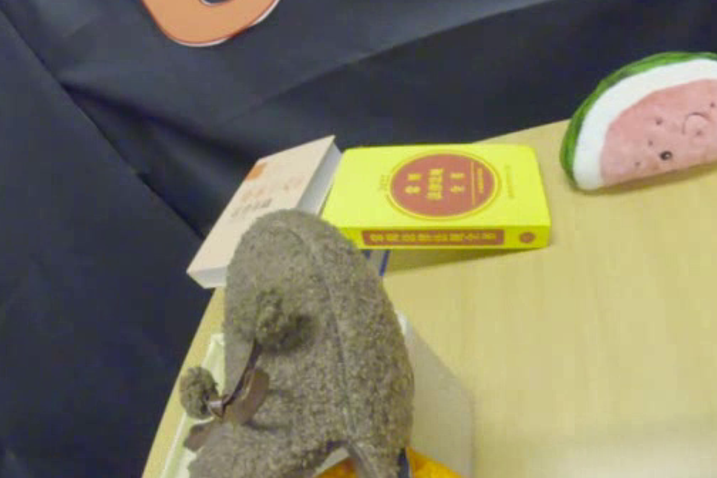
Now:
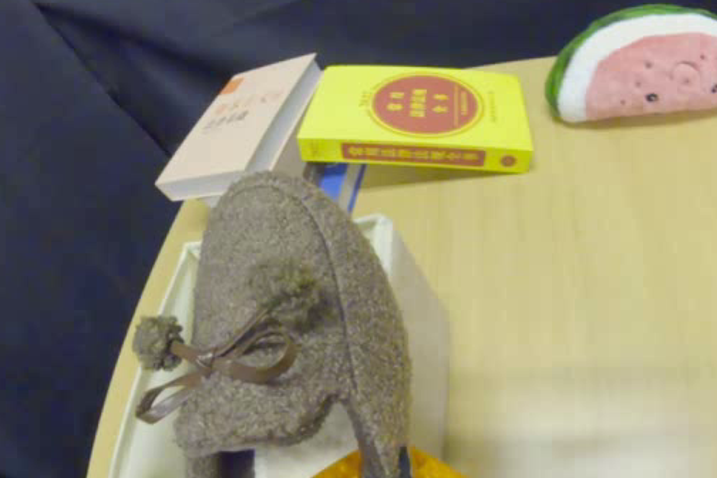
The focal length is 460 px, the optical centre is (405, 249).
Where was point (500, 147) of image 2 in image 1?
[517, 224]
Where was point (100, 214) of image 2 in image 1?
[136, 292]
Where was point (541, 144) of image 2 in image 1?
[559, 216]
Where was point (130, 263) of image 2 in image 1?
[166, 344]
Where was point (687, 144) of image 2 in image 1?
[705, 197]
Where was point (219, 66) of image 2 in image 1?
[243, 149]
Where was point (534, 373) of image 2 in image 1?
[560, 447]
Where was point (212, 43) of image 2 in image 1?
[235, 125]
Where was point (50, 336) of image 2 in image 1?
[90, 408]
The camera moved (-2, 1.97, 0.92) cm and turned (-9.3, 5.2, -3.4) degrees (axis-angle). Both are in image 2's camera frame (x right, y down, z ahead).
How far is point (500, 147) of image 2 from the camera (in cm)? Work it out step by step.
Same point in image 1: (517, 224)
Lens distortion: too large to triangulate
Depth ~ 47.8 cm
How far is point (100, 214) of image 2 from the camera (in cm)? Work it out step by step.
Same point in image 1: (136, 292)
Lens distortion: too large to triangulate
Depth ~ 84.9 cm
